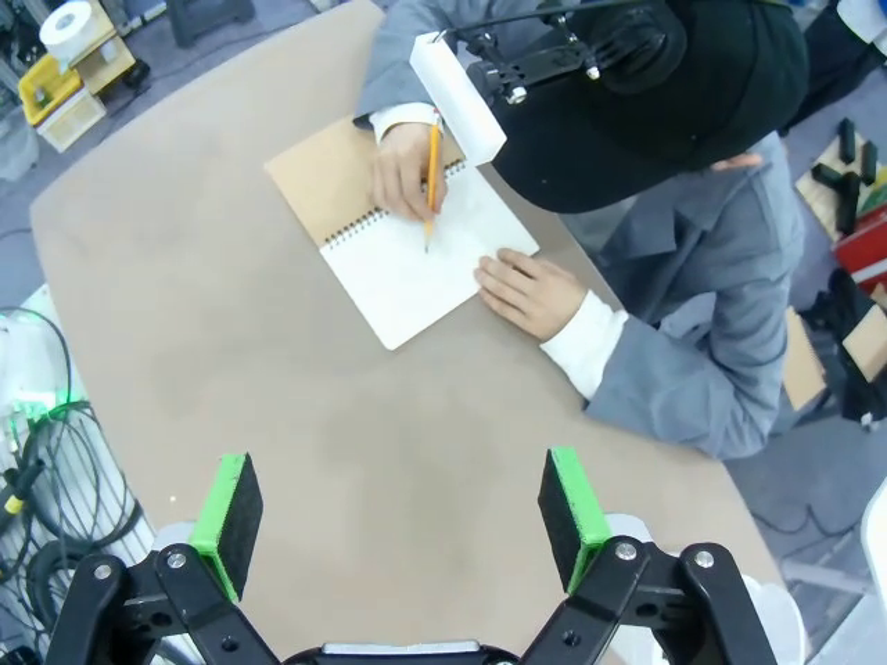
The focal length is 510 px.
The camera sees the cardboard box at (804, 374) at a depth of 1066 millimetres.
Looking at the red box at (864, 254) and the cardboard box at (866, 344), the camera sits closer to the cardboard box.
